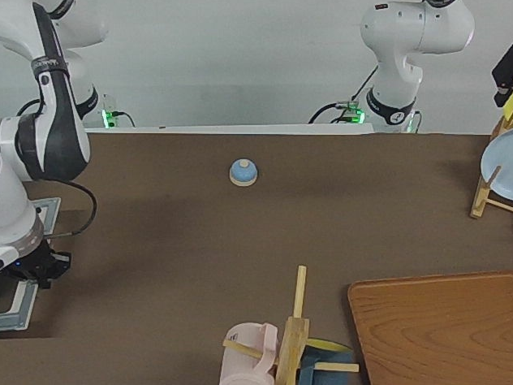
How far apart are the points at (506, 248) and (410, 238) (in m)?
0.20
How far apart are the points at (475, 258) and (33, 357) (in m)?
0.89
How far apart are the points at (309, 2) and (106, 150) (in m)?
0.89
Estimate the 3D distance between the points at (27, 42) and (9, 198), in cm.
23.1
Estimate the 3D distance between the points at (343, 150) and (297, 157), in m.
0.12
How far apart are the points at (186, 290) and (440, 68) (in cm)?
142.7
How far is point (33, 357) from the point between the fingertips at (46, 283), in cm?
13.4
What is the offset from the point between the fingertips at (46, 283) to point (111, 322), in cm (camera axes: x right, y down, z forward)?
11.8, 7.5, 1.4
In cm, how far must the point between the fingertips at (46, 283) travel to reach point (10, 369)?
16.1
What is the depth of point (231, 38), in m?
1.73
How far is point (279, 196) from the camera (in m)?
1.13
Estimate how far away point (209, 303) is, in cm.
97.1
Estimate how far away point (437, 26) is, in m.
1.10
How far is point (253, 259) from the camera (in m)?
1.03
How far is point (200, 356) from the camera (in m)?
0.91
